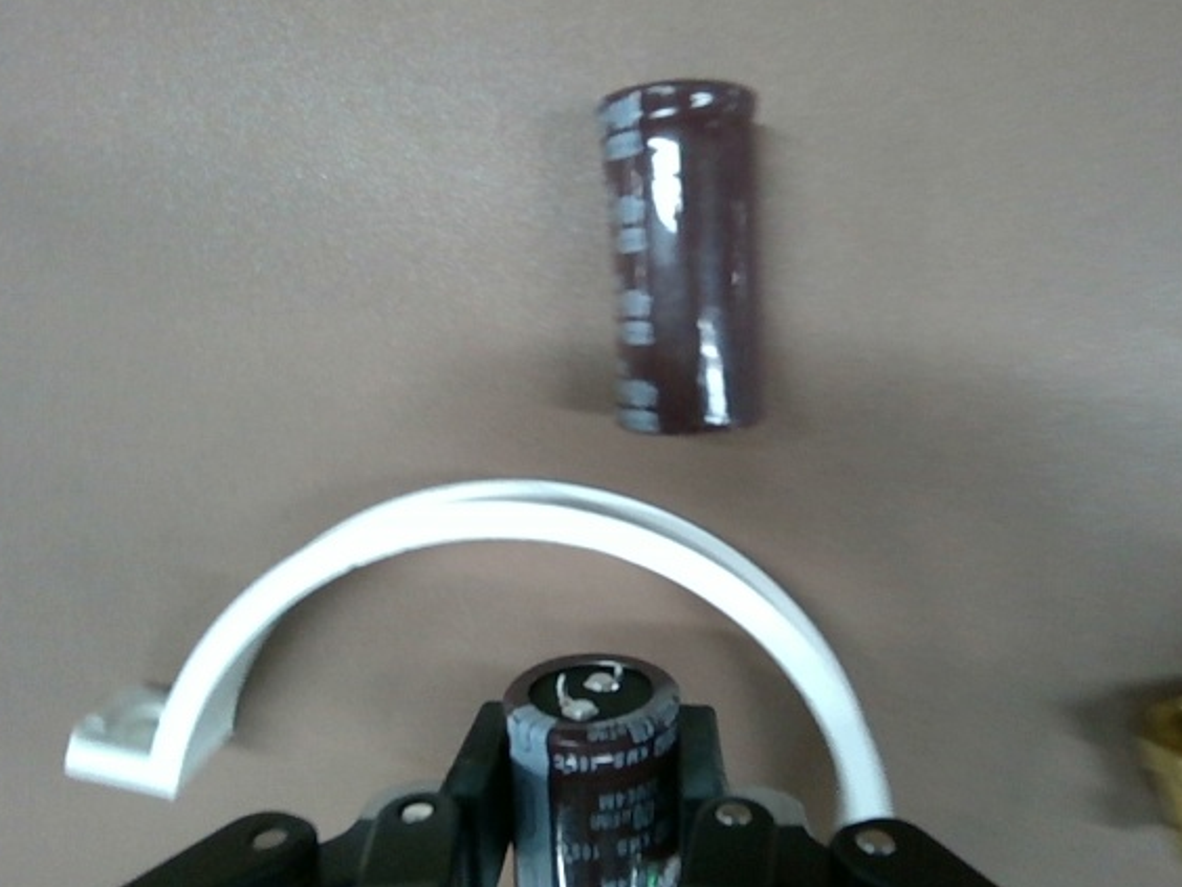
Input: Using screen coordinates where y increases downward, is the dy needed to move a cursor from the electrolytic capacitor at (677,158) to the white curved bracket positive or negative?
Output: positive
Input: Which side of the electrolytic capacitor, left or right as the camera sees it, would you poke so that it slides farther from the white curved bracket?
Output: left
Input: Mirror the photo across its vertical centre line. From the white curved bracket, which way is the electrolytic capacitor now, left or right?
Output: left
